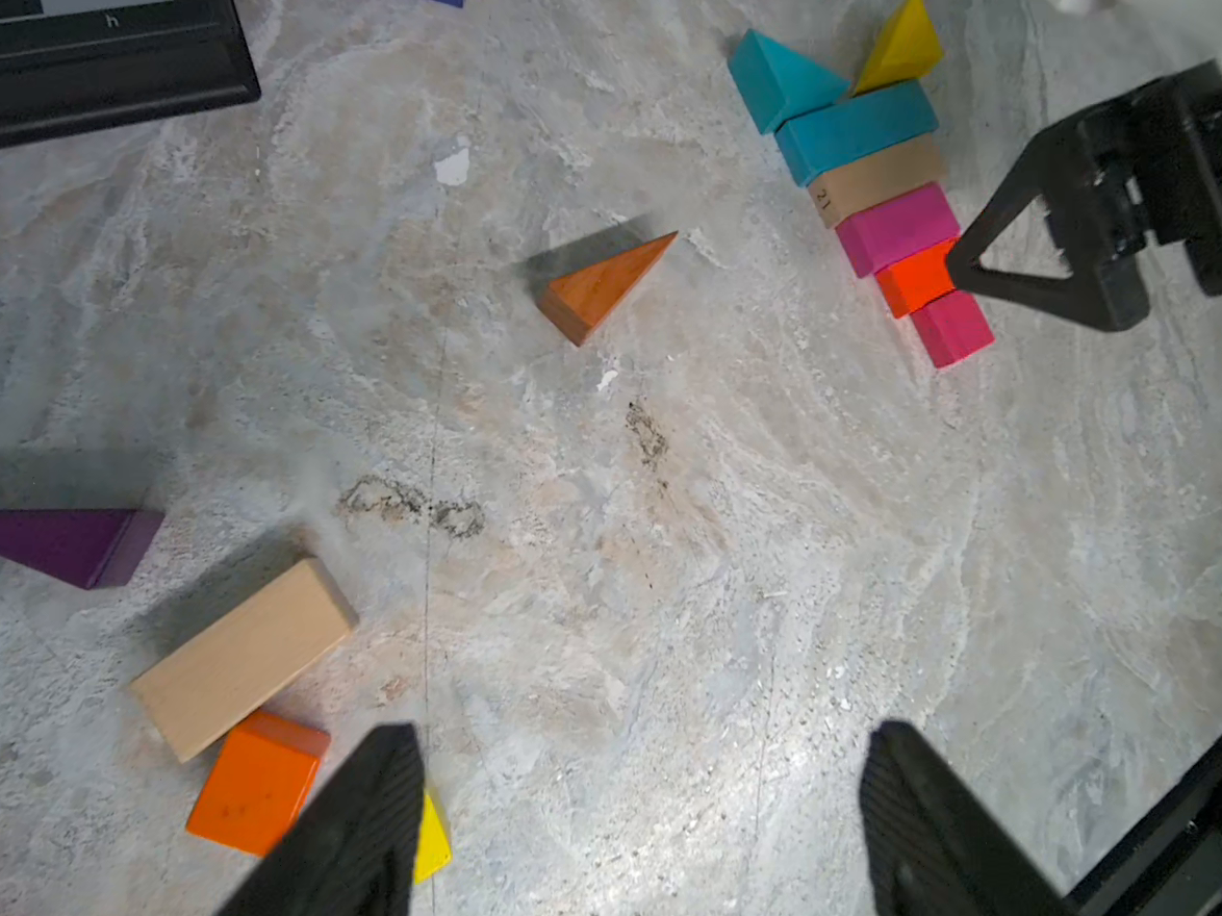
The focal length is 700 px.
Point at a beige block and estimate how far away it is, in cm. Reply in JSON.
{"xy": [243, 660], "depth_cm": 22.4}
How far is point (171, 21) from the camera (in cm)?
25.2
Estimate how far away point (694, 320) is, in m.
0.325
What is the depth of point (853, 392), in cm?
33.9
